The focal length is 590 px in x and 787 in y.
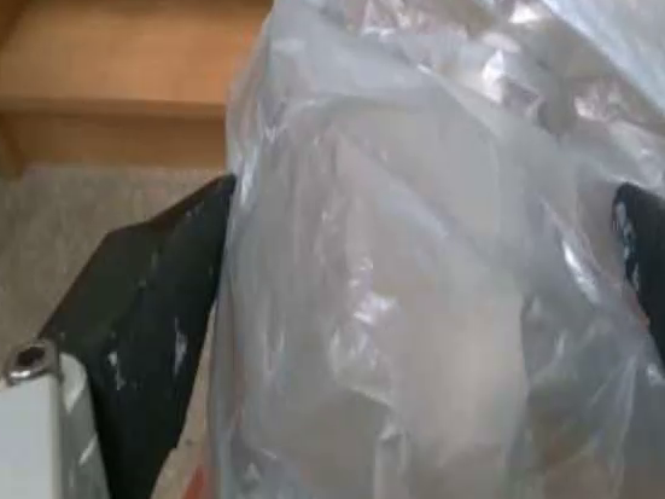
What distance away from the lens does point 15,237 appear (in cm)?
46.5

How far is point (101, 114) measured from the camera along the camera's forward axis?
1.466 feet

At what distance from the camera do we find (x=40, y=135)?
1.547ft

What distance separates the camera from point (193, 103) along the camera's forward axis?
426 mm

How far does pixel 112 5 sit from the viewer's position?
472mm

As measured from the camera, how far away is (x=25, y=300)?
1.448ft

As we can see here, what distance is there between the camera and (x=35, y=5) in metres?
0.477
